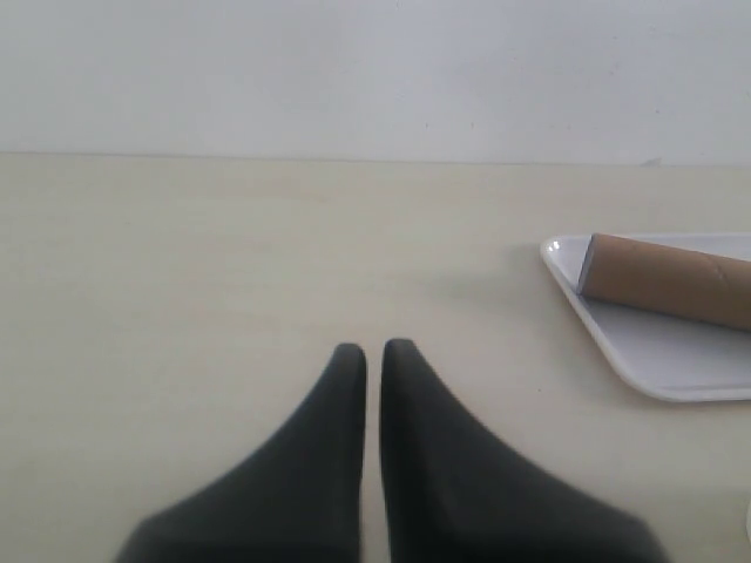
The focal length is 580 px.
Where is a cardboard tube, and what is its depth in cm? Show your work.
Location: (687, 284)
Endpoints: (663, 313), (675, 249)
Size in pixels = √((675 - 663)² + (313 - 249)²) = 65 px
Physical size ≈ 4.7 cm
Depth = focal length · physical size / size in pixels = 580 · 4.7 / 65 = 41.9 cm
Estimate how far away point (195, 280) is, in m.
0.46
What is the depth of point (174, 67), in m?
0.62
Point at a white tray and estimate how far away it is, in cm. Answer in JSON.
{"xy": [671, 358], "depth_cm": 39.5}
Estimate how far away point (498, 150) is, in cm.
68.1
